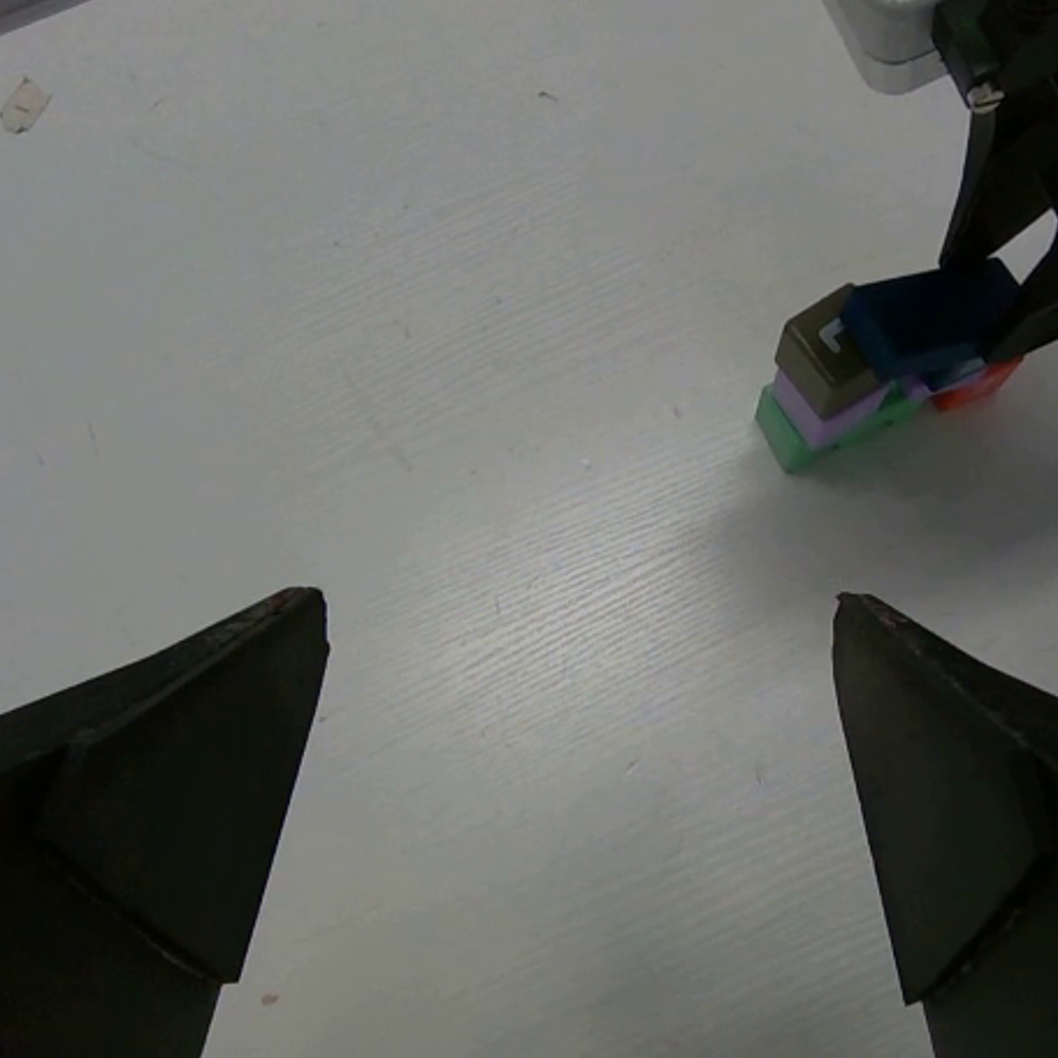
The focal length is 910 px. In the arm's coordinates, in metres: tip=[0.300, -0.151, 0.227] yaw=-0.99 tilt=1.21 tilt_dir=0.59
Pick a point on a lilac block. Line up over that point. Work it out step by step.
Lilac block: pixel (822, 432)
Where the gripper would land: (606, 733)
Error right in the picture ≈ 0.080 m
Error up in the picture ≈ 0.103 m
Picture right, in the arm's axes = (cos(yaw), sin(yaw)) = (cos(-0.99), sin(-0.99)) = (0.549, -0.836)
Picture up, in the arm's axes = (-sin(yaw), cos(yaw)) = (0.836, 0.549)
Move = error right × picture right + error up × picture up = 0.080 × (0.549, -0.836) + 0.103 × (0.836, 0.549) = (0.130, -0.010) m
Target = tip + move = (0.300, -0.151) + (0.130, -0.010) = (0.430, -0.161) m
Distance to move = √(0.130² + (-0.010)²) = 0.130 m
Lined up before the move (within 0.02 m)? 0.130 ≥ 0.02, so no
